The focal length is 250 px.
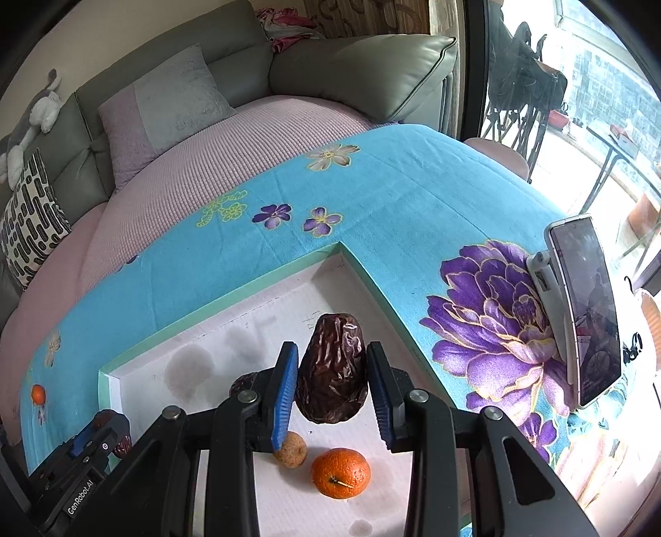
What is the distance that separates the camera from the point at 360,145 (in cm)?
35.2

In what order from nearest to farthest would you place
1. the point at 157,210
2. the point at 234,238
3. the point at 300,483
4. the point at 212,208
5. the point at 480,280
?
the point at 300,483 < the point at 480,280 < the point at 234,238 < the point at 212,208 < the point at 157,210

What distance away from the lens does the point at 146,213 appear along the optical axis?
37.4cm

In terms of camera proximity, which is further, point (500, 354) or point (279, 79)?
point (279, 79)

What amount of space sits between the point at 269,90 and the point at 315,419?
0.97 m

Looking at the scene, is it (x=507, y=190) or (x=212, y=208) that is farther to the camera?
(x=212, y=208)

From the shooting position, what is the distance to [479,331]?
17.7 centimetres

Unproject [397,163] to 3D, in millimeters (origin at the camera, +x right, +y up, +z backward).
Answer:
(93, 163, -307)

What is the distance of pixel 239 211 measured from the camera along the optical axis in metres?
0.31

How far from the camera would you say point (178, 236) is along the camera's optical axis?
0.31m

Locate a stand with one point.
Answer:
(555,297)

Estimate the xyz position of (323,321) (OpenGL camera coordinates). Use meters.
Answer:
(-0.003, -0.018, -0.124)

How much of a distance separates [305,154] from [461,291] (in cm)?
30.7

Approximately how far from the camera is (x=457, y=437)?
65 mm

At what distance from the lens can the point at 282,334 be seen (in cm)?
20.5

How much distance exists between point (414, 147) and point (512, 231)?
0.20 meters

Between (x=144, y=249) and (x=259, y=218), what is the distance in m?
0.21

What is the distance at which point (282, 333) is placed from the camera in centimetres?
20.6
